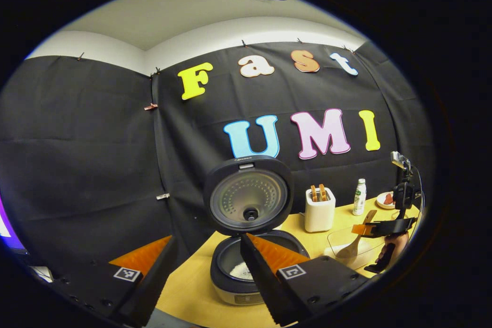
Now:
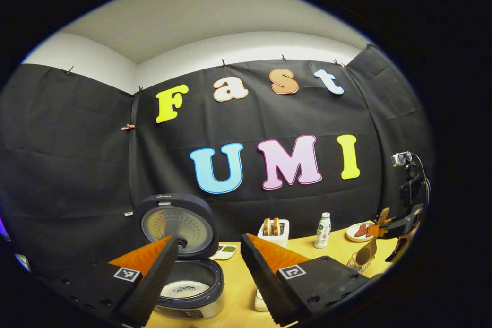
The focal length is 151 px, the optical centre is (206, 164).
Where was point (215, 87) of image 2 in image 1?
[240, 64]
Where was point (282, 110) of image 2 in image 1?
[309, 86]
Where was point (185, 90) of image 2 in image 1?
[209, 67]
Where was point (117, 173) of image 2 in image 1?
[145, 154]
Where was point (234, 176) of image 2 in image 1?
[271, 146]
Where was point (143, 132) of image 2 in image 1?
[168, 111]
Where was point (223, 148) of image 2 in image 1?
[258, 120]
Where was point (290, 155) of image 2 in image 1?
[321, 126]
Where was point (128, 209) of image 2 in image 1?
[159, 192]
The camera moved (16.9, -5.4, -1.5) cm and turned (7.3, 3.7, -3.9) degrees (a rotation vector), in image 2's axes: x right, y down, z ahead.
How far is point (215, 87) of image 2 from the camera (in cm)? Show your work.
Same point in image 1: (240, 64)
Lens distortion: too large to triangulate
Estimated depth ~ 93.5 cm
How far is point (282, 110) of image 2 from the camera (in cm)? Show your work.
Same point in image 1: (309, 86)
Lens distortion: too large to triangulate
Estimated depth ~ 78.2 cm
